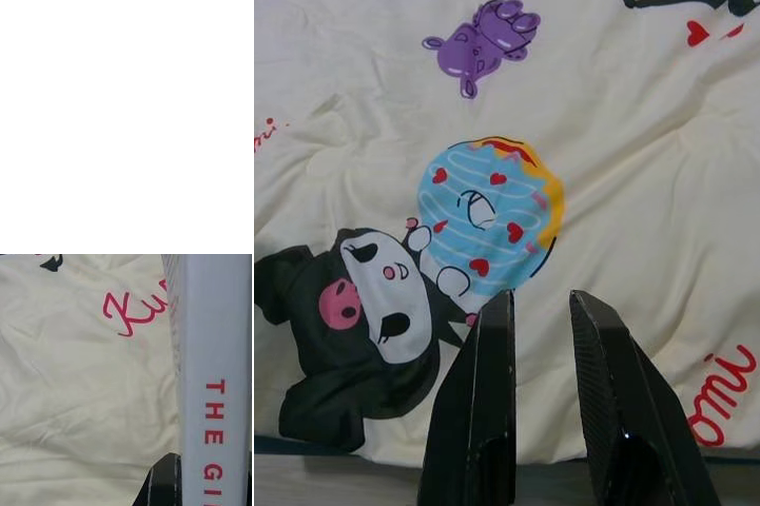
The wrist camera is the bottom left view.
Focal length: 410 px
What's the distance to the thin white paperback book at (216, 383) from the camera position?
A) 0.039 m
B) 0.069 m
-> B
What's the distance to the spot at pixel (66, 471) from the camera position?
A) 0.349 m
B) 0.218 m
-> A
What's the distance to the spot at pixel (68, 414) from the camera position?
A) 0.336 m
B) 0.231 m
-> A
